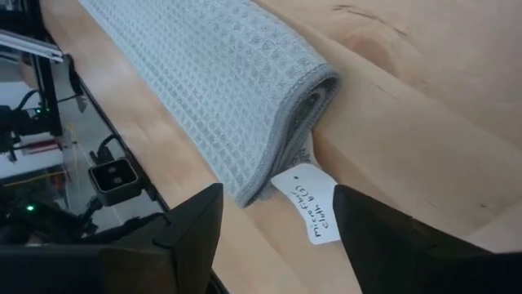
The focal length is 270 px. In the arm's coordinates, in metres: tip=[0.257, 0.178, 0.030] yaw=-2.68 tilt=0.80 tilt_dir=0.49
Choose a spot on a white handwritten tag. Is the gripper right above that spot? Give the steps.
White handwritten tag: at (303, 183)
Spot straight below the gripper: (339, 162)
Gap right in the picture ≈ -0.016 m
Gap up in the picture ≈ -0.017 m
Picture right, in the arm's axes = (cos(yaw), sin(yaw)) = (cos(-2.68), sin(-2.68)) = (-0.895, -0.445)
Picture up, in the arm's axes = (-sin(yaw), cos(yaw)) = (0.445, -0.895)
Move = gap right × picture right + gap up × picture up = -0.016 × (-0.895, -0.445) + (-0.017) × (0.445, -0.895) = (0.007, 0.022) m
Target = tip + move = (0.257, 0.178) + (0.007, 0.022) = (0.264, 0.200) m
Length of the move = √(0.007² + 0.022²) = 0.023 m
Lined up (within 0.02 m)? 0.023 ≥ 0.02, so no
